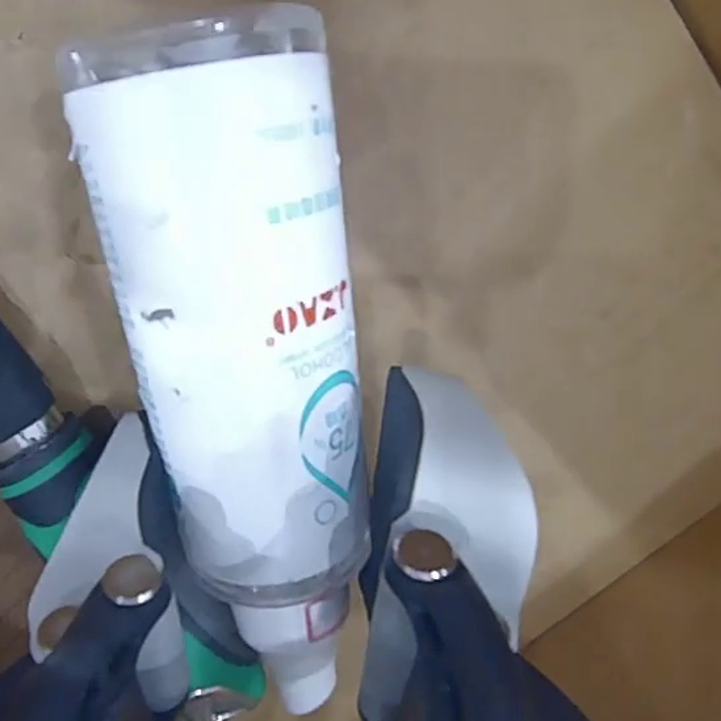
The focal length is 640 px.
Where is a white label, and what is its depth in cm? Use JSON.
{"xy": [214, 166], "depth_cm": 8.6}
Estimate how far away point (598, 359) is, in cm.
15.3
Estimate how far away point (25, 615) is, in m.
0.161
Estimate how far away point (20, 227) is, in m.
0.121
